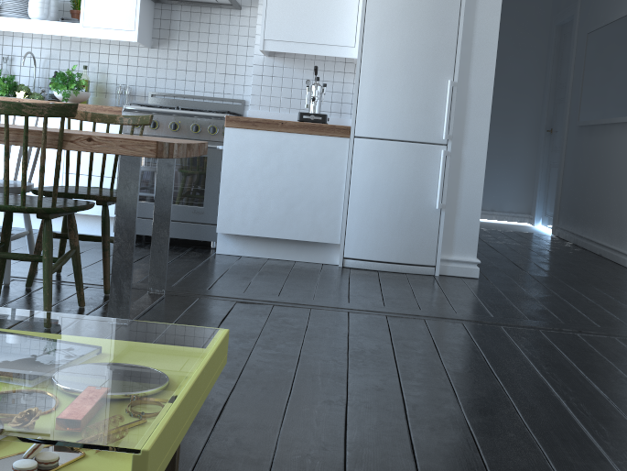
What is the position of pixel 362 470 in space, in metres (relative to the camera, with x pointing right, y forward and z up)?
(0.12, 1.95, -0.55)

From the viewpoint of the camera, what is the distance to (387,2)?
4.84 meters

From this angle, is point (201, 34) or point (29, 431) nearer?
point (201, 34)

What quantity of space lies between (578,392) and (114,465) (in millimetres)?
2105

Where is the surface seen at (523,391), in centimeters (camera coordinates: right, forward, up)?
(70, 271, -52)

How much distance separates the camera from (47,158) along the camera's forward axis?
541 centimetres

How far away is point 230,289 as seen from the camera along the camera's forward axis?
159 inches

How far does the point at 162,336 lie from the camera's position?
5.60 metres

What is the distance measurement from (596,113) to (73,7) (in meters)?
4.67

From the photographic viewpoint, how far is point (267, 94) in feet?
18.5

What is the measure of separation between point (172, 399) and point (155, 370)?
0.78 metres

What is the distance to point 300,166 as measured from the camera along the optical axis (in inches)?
197

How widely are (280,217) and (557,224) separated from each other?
445 centimetres

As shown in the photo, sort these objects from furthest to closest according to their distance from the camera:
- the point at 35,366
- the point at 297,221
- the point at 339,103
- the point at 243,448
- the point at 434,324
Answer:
the point at 35,366 > the point at 339,103 > the point at 297,221 > the point at 434,324 > the point at 243,448

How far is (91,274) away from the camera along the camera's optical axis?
4.10 meters

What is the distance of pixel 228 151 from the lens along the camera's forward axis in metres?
5.01

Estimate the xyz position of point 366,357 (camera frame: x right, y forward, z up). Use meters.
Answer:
(0.19, 2.96, -0.44)

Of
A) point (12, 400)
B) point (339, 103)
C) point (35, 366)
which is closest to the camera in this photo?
point (339, 103)

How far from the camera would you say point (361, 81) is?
16.1ft

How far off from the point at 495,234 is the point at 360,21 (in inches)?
141

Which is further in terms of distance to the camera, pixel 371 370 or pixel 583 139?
pixel 583 139

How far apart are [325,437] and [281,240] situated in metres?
3.04

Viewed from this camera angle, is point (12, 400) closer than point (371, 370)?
No
